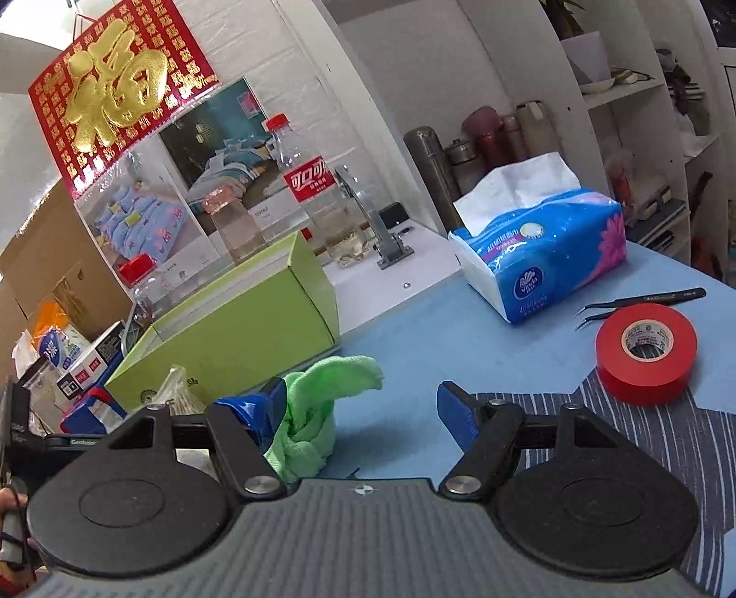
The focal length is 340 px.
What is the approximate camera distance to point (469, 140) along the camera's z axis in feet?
1.863

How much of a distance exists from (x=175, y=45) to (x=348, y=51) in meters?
0.382

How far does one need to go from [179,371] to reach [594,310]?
1.256 feet

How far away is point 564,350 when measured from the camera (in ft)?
0.682

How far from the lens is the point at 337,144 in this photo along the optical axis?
0.573 meters

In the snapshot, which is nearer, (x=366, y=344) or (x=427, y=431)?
(x=427, y=431)

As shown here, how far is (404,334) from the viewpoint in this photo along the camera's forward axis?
0.315 m

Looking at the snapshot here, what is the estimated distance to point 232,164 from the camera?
0.538 meters

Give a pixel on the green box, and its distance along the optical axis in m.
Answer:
(239, 331), 0.309 m

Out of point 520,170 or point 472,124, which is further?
point 472,124

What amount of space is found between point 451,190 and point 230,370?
47.8 cm

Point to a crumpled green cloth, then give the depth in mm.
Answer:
[322, 414], 221 mm

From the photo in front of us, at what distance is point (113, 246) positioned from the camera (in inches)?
20.64

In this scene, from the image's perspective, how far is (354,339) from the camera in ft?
1.134

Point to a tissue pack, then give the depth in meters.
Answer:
(547,253), 0.222 meters

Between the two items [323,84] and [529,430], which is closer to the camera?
[529,430]

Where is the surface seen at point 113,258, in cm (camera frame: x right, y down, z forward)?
(-48.6, -8.3, 53.0)

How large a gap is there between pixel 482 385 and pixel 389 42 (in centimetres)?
61.3

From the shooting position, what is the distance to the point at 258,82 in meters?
0.497

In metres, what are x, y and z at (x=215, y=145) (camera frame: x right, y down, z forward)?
(-0.262, -0.274, 0.517)
